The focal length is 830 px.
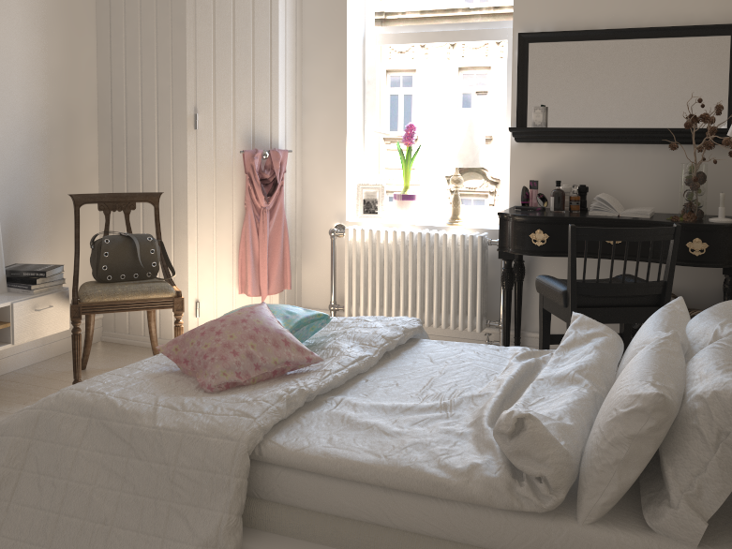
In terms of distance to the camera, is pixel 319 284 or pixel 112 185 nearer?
pixel 112 185

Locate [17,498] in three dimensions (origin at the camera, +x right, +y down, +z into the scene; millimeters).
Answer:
(-906, 580, 2188)

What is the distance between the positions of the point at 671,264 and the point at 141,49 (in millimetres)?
2922

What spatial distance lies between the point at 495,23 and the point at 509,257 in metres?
1.39

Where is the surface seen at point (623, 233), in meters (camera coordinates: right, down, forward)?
(1.01, -0.16, 3.29)

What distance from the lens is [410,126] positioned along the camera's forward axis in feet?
15.2

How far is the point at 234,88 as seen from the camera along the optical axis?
443cm

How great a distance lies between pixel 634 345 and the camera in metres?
2.40

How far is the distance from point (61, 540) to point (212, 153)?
2682mm

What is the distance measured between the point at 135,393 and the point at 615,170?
2820 millimetres

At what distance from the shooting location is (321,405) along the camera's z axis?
2.27 metres

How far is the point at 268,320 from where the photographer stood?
2.50 m

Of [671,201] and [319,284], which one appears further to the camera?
[319,284]

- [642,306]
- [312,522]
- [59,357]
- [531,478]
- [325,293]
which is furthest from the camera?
[325,293]

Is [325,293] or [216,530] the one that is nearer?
[216,530]

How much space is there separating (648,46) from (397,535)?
3.02 meters

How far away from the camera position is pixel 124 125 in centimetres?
452

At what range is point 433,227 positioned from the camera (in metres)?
4.61

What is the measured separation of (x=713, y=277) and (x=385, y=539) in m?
2.80

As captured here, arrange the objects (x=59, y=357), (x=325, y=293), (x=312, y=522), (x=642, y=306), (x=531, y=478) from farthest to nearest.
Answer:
(x=325, y=293)
(x=59, y=357)
(x=642, y=306)
(x=312, y=522)
(x=531, y=478)

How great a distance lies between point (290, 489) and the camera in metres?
2.00

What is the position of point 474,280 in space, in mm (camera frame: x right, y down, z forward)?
(576, 29, 4443)

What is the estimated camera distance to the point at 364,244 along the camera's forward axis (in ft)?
15.1
